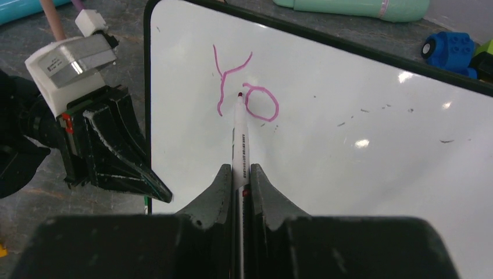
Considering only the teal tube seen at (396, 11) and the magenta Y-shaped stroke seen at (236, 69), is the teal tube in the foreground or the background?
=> The background
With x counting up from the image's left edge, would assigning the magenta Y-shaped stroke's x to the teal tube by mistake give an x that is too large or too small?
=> Too small
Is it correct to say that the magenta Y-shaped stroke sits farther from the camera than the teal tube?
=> No
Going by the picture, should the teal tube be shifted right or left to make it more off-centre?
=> Right
